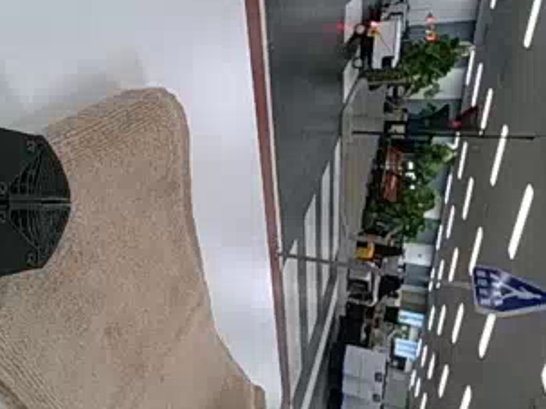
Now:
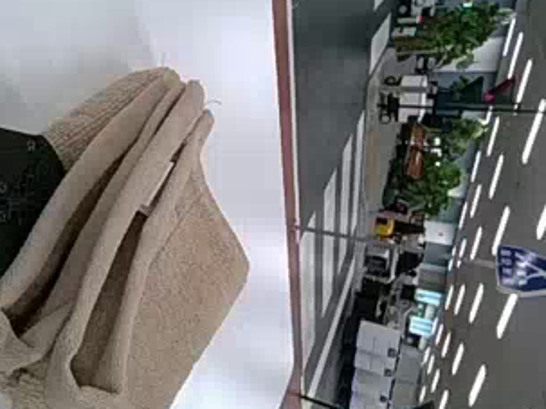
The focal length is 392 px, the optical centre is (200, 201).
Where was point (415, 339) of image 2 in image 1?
[400, 362]
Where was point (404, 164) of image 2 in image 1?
[381, 188]
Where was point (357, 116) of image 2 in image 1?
[333, 143]
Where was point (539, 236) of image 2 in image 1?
[512, 257]
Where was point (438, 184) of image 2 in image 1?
[414, 207]
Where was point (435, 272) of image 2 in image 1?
[416, 294]
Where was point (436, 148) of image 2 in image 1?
[410, 172]
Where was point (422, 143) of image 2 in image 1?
[397, 167]
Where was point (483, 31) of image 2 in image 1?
[446, 62]
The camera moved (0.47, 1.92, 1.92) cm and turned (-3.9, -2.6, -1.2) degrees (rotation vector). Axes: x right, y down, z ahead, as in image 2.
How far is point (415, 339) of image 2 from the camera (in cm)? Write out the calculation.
Match in image 1: (400, 362)
Lens distortion: small
Without the rotation = (400, 362) rotated by (3.9, 2.6, 1.2) degrees = (414, 339)
Shift in x = 414 - 415 = -1 px, too small to triangulate
Depth ~ 817.4 cm
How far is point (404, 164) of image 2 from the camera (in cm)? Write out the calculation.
Match in image 1: (381, 188)
Lens distortion: small
Without the rotation = (381, 188) rotated by (3.9, 2.6, 1.2) degrees = (404, 165)
Shift in y = 165 - 164 = 1 px, too small to triangulate
Depth ~ 957.3 cm
